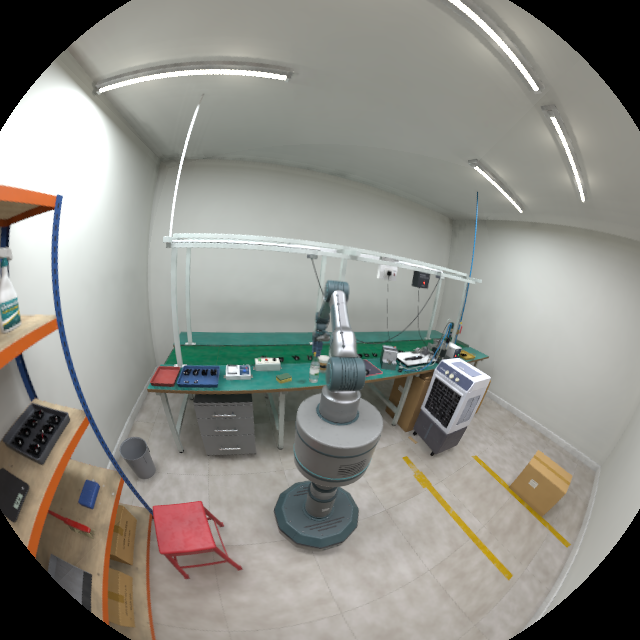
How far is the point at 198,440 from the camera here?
1583mm

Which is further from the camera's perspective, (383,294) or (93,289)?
(383,294)

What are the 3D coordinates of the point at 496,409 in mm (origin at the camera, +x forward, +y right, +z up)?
(2331, 2533, -1285)

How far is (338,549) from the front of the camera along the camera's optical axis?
2.808 ft

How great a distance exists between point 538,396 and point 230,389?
11.791 ft

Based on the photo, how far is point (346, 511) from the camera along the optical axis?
1009 mm

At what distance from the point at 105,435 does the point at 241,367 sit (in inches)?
52.19

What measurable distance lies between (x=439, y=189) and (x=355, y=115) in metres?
1.627

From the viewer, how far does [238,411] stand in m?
1.401

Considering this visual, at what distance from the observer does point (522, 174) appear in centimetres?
107.4

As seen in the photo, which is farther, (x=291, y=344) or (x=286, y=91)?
(x=291, y=344)

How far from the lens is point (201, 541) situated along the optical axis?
1.728 ft

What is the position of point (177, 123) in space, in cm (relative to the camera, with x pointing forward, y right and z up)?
(105.8, -117.3, 161.8)

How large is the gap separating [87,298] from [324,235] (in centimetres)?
257.3

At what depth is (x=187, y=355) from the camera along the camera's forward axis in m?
1.601

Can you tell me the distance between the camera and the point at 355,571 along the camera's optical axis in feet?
2.275

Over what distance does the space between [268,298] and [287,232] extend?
0.834 meters

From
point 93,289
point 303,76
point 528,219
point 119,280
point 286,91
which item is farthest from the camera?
point 528,219

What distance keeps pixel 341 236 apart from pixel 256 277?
1197 millimetres

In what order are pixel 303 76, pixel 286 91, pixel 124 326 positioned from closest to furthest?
pixel 303 76
pixel 286 91
pixel 124 326

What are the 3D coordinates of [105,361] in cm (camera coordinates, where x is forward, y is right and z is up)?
(118.3, -171.6, -33.2)

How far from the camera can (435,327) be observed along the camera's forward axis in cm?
386.1

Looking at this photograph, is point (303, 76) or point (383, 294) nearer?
point (303, 76)
